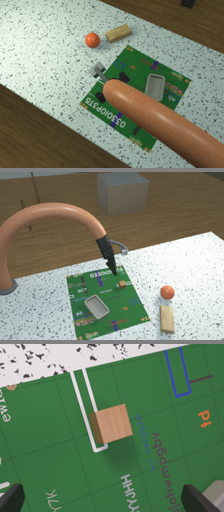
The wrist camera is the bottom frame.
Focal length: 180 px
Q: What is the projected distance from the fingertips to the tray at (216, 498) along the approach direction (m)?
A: About 0.081 m
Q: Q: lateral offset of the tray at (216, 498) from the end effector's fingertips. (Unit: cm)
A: Right 12.4 cm
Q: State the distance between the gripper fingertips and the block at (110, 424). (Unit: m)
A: About 0.072 m
